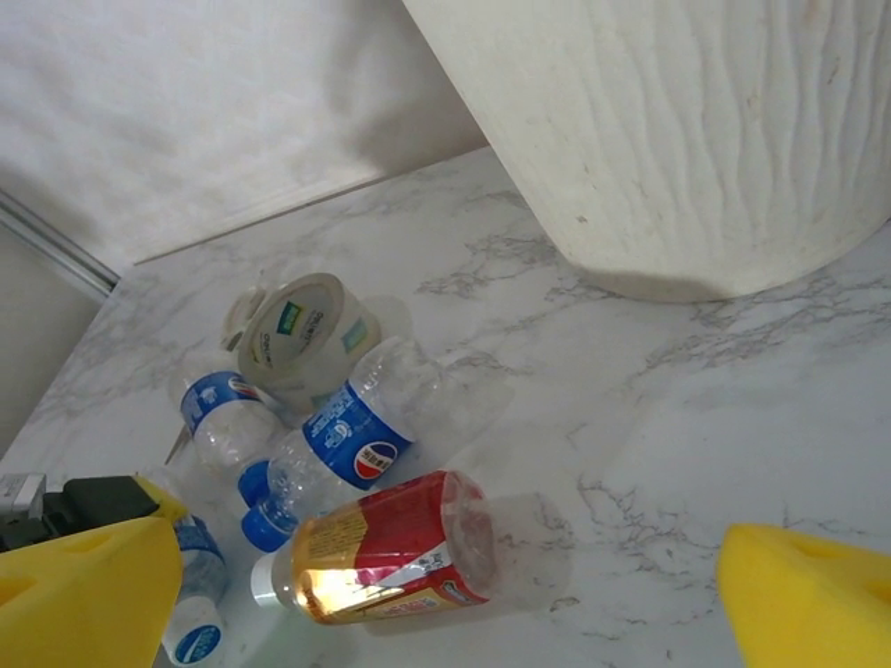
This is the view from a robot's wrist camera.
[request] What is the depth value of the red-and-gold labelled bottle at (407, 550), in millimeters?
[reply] Depth: 245 mm.
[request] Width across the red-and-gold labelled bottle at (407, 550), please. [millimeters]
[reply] Roughly 56 mm.
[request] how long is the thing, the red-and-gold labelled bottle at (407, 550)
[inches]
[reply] Somewhere around 5.2 in.
